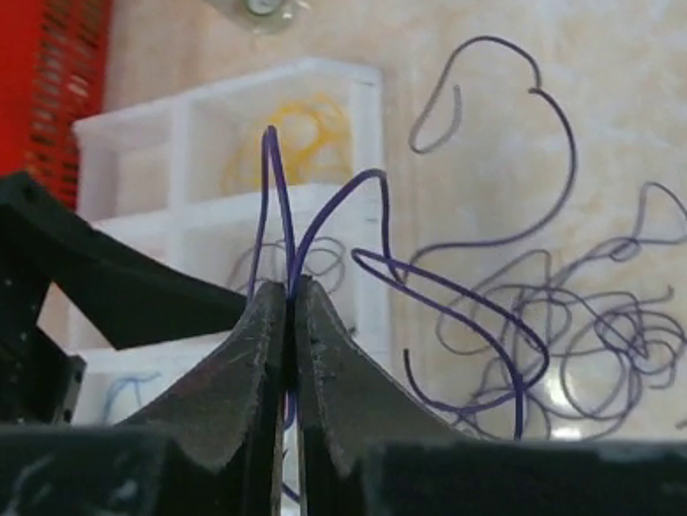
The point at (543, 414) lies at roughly 52 centimetres from the camera.
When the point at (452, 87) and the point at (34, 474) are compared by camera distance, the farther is the point at (452, 87).
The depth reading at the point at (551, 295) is 53 centimetres.
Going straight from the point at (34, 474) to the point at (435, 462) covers 2 centimetres.
